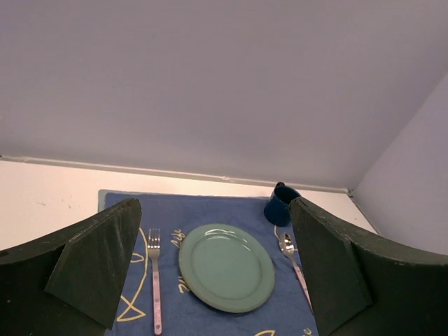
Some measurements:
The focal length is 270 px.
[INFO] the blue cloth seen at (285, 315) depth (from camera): 56.2 centimeters.
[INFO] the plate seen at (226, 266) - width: 21.6 centimeters.
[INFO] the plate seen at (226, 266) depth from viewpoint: 60.3 centimeters.
